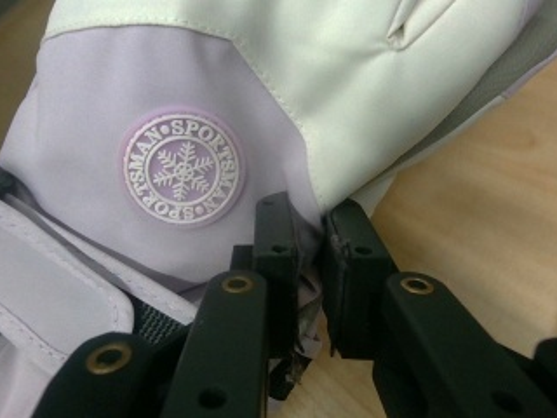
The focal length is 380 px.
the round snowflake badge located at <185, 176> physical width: 0.028 metres
